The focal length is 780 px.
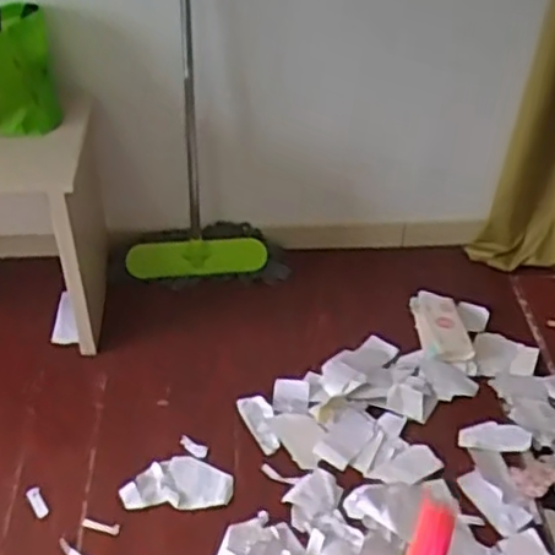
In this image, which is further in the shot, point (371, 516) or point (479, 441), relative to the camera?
point (479, 441)

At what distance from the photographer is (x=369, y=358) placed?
185.3 cm

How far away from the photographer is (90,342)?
72.83 inches

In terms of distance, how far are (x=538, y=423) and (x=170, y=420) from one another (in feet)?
2.622

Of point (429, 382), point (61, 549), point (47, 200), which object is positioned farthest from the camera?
point (429, 382)

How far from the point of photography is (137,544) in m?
1.480

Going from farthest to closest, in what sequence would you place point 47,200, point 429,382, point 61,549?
1. point 429,382
2. point 47,200
3. point 61,549

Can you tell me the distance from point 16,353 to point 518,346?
47.42 inches

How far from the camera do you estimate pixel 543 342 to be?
1929 mm

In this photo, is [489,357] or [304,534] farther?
[489,357]

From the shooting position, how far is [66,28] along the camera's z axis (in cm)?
176.6

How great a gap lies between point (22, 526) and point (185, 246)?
0.854 meters

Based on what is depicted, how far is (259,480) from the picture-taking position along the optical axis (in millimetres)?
1601

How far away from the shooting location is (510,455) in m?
1.642

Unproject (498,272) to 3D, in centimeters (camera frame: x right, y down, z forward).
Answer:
(59.3, -1.2, 213.3)

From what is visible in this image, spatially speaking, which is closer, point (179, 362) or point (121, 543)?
point (121, 543)

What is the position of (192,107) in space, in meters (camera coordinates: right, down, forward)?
(-0.208, -0.418, 1.940)

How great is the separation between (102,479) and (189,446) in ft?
0.632

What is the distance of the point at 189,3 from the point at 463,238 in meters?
0.981

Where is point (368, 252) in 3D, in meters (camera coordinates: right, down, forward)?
(0.255, -0.068, 2.223)

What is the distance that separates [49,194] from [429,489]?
38.65 inches

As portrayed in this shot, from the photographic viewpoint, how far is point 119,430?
1.693m

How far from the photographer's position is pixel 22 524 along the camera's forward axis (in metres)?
1.507
